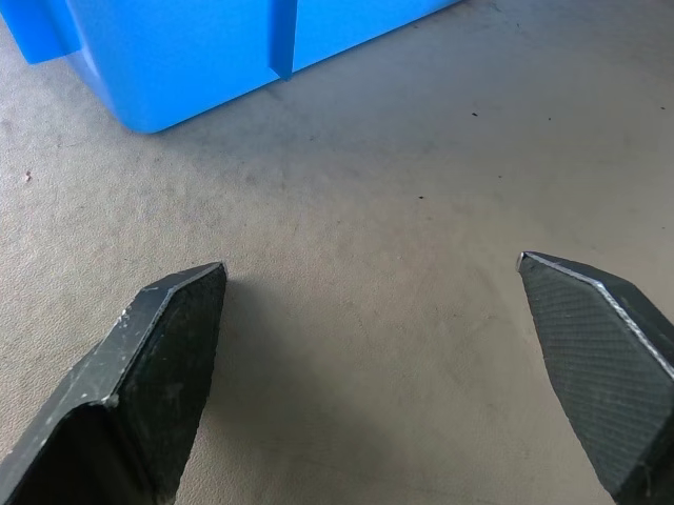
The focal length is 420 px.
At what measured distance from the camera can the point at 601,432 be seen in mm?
69

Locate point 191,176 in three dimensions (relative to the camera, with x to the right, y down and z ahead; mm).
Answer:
(-41, -22, 117)

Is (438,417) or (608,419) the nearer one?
(608,419)

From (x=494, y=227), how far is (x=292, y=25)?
0.264 ft

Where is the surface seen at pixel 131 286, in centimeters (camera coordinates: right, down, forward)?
(-4.8, 0.8, 9.8)

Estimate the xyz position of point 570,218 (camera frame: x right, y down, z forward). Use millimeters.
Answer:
(71, -11, 127)

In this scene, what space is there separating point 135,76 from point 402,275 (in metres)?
0.08

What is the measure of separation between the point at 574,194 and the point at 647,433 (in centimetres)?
9.1

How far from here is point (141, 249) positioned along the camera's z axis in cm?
10.3

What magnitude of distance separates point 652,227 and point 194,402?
0.14m

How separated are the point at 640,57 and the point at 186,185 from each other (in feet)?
0.67

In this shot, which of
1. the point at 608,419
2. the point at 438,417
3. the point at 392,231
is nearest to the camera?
the point at 608,419

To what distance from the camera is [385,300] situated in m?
0.10

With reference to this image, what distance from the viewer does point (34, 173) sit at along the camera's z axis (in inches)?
4.39

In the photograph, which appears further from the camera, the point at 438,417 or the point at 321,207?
the point at 321,207

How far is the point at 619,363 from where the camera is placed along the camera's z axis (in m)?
0.07

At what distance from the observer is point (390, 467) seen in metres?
0.09

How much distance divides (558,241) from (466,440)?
0.216 ft

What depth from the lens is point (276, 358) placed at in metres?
0.09

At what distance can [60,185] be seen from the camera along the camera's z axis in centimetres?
11.0

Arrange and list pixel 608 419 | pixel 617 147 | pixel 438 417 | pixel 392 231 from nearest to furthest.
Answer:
pixel 608 419 < pixel 438 417 < pixel 392 231 < pixel 617 147

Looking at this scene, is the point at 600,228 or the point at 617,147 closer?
the point at 600,228

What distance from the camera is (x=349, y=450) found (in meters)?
0.08
